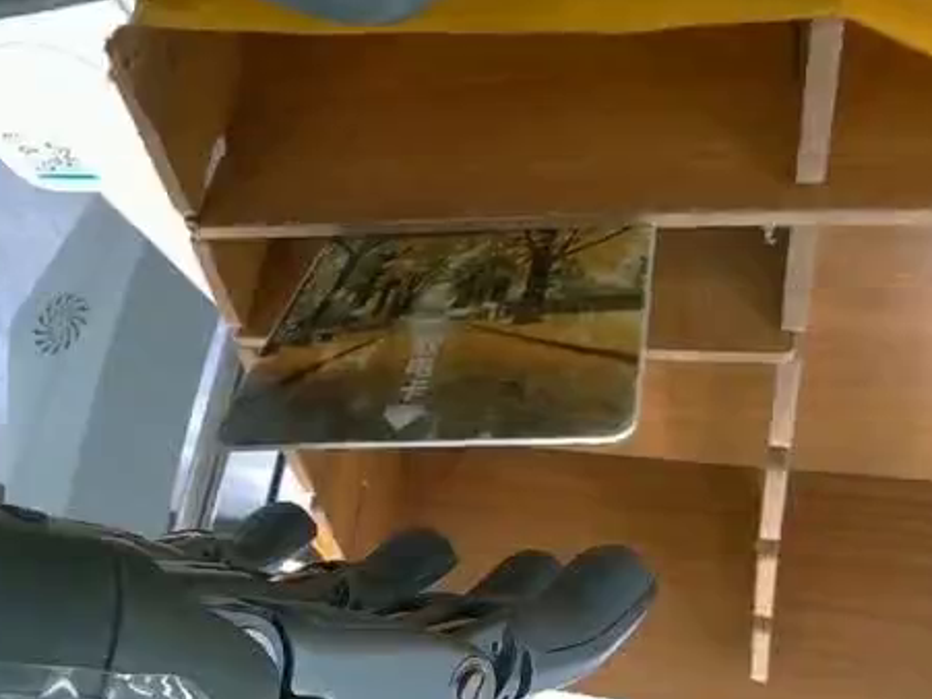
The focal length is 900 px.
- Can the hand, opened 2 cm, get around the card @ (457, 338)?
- no
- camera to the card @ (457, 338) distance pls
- 10.6 cm
